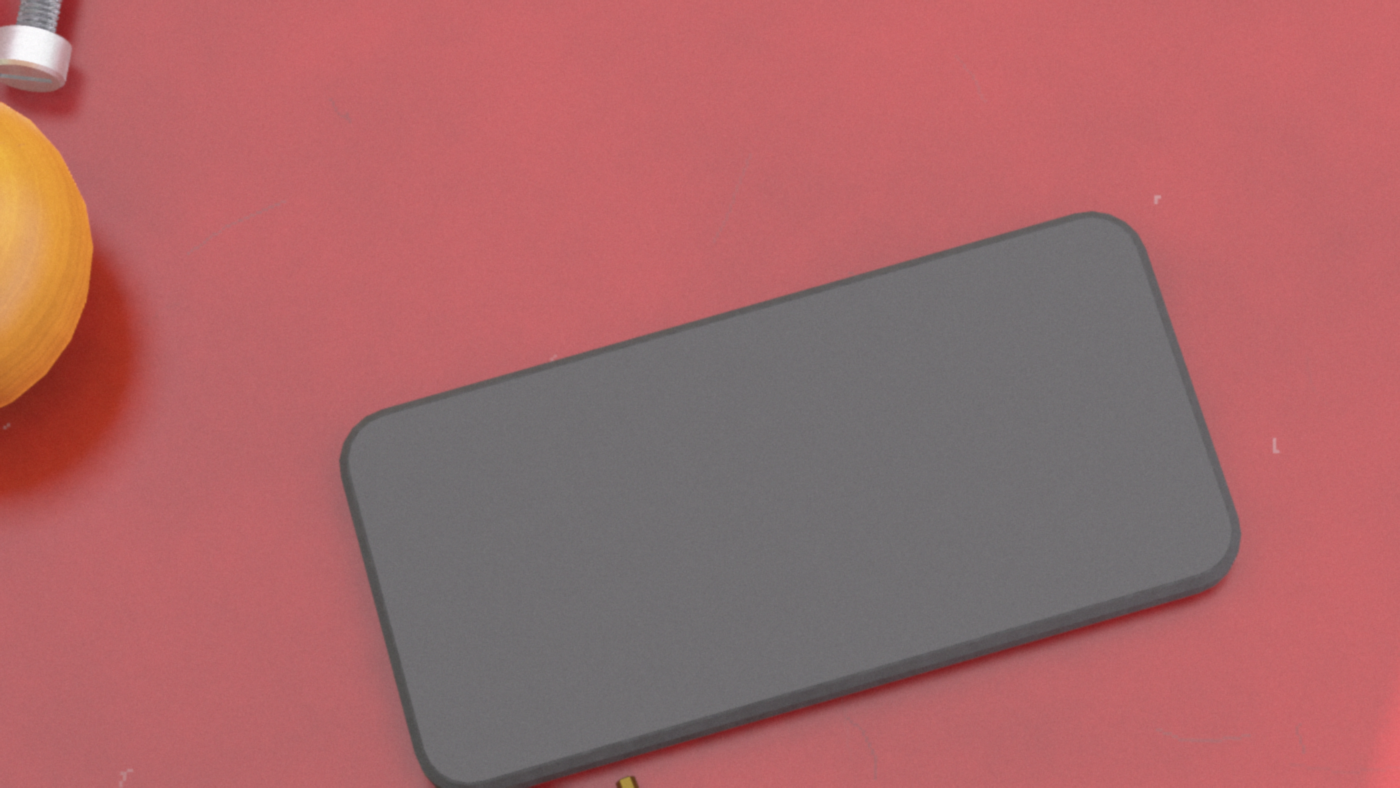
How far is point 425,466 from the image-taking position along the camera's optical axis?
68.7 centimetres

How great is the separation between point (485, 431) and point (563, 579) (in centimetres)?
3.2

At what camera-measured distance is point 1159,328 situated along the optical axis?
2.265 ft

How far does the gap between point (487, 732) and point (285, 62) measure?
0.143 m

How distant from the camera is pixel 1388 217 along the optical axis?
0.704 meters

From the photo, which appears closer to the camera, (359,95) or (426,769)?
(426,769)

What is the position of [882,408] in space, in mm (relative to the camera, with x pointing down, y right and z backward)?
(3, 34, -687)

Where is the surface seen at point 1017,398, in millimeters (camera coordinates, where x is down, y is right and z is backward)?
(1, 59, -687)

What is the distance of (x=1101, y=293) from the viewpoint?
2.273 feet

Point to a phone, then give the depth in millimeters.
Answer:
(786, 504), 683 millimeters

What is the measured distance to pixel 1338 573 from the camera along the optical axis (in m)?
0.684

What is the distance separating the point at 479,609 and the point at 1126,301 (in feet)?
0.441

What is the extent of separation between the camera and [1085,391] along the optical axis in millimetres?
687

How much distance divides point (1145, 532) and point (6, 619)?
213 mm

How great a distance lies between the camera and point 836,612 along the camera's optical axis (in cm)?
67.6

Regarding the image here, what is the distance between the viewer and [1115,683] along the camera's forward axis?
0.679 m
